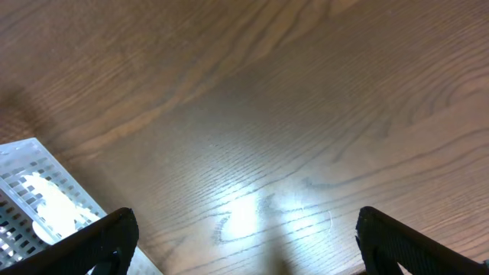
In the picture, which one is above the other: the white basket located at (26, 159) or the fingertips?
the white basket located at (26, 159)
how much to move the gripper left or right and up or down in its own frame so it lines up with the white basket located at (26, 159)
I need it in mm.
291 millimeters to the left, 93 millimeters down
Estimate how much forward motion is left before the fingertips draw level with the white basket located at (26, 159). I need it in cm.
21.2 centimeters
